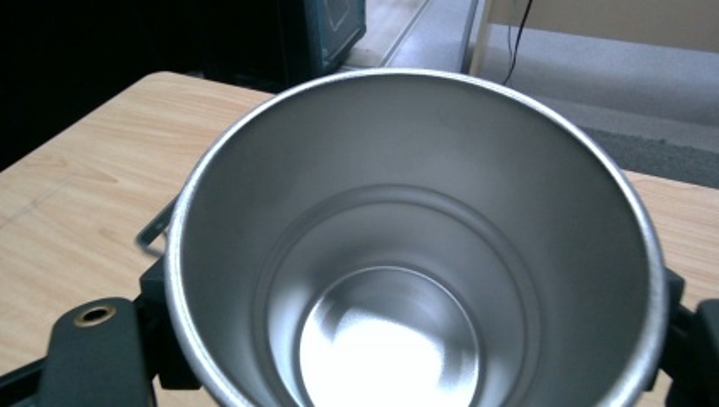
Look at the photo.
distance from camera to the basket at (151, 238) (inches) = 7.8
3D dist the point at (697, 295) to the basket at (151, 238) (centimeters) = 37.8
